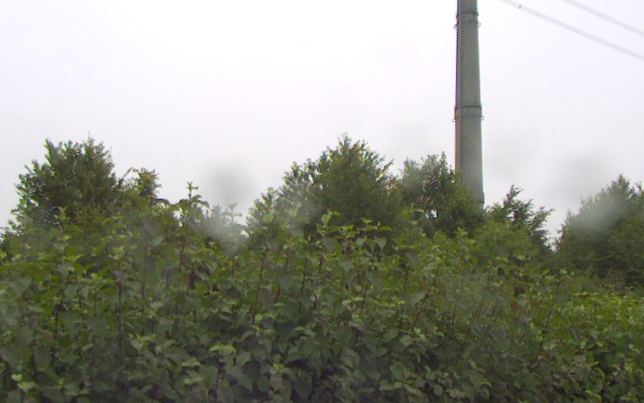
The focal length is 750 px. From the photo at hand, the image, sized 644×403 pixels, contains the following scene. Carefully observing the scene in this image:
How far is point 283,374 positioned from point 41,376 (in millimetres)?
862

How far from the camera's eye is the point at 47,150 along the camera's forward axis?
32.4 meters

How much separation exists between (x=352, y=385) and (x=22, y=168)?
1241 inches

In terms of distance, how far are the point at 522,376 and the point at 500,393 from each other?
0.24 m

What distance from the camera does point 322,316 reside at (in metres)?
2.99

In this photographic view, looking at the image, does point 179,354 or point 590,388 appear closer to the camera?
point 179,354

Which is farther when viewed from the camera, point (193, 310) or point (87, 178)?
point (87, 178)

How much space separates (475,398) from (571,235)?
1928 inches

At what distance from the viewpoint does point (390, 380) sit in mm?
2828

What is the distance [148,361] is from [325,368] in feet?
2.52

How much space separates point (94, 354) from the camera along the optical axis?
2.48 meters

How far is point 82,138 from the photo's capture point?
31994mm

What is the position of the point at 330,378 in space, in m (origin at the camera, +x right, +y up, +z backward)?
(0.03, -0.62, -2.72)

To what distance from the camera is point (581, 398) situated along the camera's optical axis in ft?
11.5

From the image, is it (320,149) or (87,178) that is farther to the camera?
(320,149)

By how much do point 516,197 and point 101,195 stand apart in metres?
26.3

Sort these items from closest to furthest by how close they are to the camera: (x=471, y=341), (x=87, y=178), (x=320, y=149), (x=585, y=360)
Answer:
1. (x=471, y=341)
2. (x=585, y=360)
3. (x=87, y=178)
4. (x=320, y=149)

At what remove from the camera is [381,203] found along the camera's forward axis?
3013cm

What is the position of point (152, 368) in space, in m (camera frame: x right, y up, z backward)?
(-0.61, -0.58, -2.62)

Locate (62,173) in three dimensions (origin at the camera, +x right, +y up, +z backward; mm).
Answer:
(-11115, 1143, -31705)

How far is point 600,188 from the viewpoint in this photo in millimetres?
50103

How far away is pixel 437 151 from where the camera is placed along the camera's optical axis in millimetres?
44866

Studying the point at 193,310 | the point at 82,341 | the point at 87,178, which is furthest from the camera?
the point at 87,178
